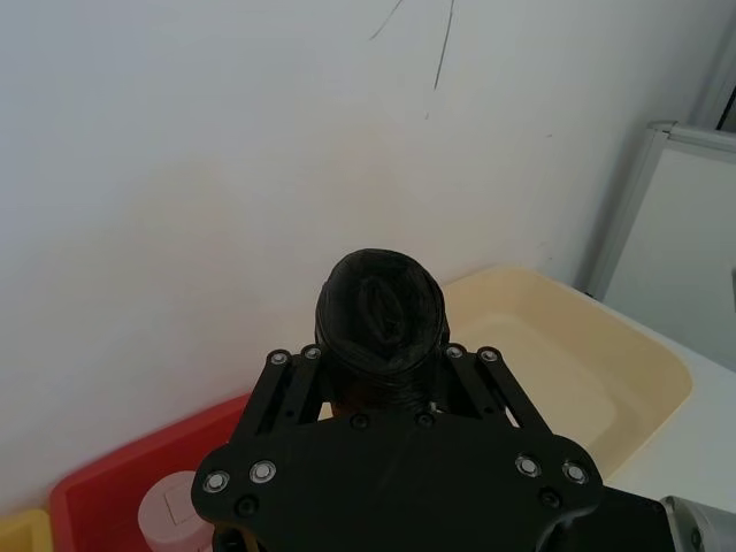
Prompt: Find the depth of the surface at (x=564, y=388).
A: 21.4 inches B: 10.6 inches C: 15.0 inches
Response: A: 21.4 inches

Prompt: what's the real distance the surface at (x=725, y=421) to the surface at (x=529, y=21)
A: 35.8 inches B: 20.2 inches
Response: B: 20.2 inches

Prompt: Find which of the surface at (x=529, y=21) and the surface at (x=725, y=421) lies farther from the camera.
A: the surface at (x=725, y=421) B: the surface at (x=529, y=21)
Response: A: the surface at (x=725, y=421)

Prompt: What's the z-distance of the surface at (x=355, y=474) from the camera?
A: 8.4 inches B: 18.3 inches C: 3.9 inches D: 39.9 inches
Response: C: 3.9 inches

Prompt: distance from camera to the surface at (x=117, y=168)?
A: 23.4 inches B: 10.7 inches C: 113.2 inches D: 51.5 inches
Response: B: 10.7 inches

